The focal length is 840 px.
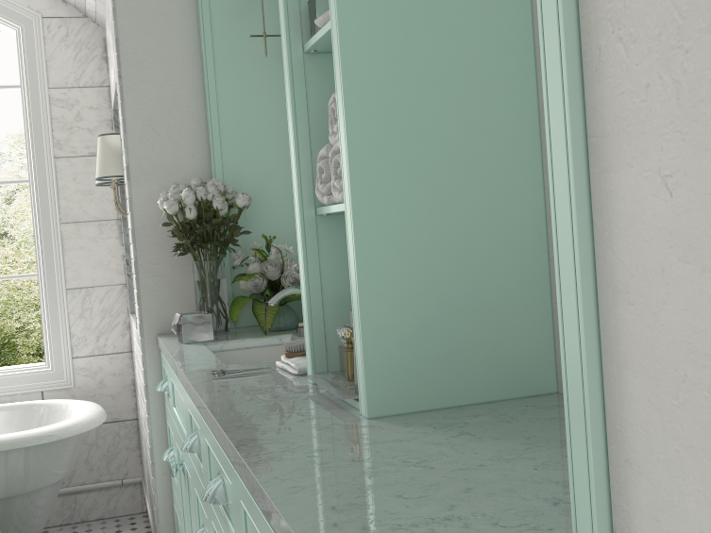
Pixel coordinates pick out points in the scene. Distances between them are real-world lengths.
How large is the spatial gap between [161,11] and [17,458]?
203 cm

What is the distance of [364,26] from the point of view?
171cm

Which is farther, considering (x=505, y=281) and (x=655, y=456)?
(x=505, y=281)

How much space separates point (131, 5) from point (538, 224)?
2.35 m

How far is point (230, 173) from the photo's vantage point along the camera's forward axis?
11.7 feet

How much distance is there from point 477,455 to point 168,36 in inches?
105

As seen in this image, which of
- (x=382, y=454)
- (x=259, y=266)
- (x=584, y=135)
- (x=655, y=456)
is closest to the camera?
(x=655, y=456)

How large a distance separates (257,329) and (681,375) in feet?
9.02

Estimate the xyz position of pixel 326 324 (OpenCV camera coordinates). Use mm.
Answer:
(-76, 151, 2161)

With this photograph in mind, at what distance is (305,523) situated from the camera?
114 cm

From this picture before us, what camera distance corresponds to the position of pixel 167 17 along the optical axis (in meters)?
3.53

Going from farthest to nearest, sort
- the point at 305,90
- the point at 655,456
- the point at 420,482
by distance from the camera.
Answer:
the point at 305,90 > the point at 420,482 > the point at 655,456

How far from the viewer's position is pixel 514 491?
122 centimetres

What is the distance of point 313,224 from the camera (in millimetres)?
2141

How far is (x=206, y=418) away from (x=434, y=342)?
602mm

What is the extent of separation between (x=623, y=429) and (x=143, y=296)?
9.42 feet

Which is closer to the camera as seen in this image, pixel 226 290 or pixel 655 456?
pixel 655 456

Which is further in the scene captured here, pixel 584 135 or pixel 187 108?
pixel 187 108

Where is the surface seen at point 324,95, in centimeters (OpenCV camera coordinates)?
(-8, -44, 214)

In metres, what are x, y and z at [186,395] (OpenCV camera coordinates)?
(-0.51, 0.39, 2.51)

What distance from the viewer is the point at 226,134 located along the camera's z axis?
11.7 ft

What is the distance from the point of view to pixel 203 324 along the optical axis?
3186 millimetres

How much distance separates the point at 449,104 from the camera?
177 cm
